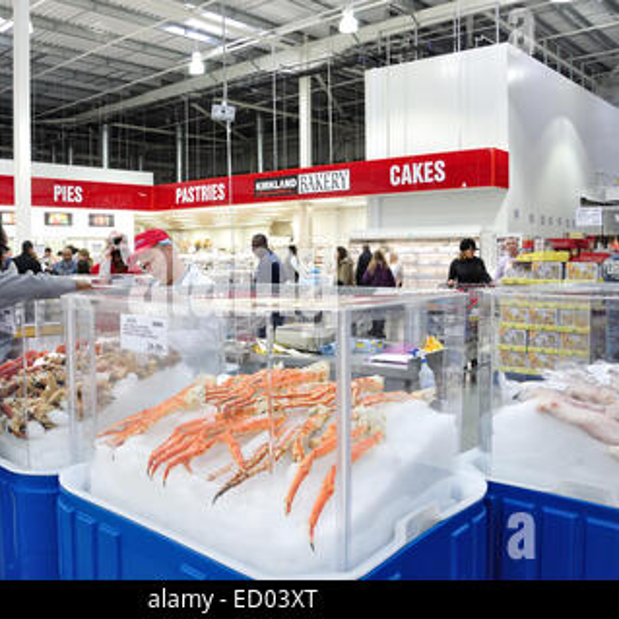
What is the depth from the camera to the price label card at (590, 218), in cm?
975.8
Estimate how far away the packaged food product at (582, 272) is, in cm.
744.1
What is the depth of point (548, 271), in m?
7.898
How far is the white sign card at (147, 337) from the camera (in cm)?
187.2
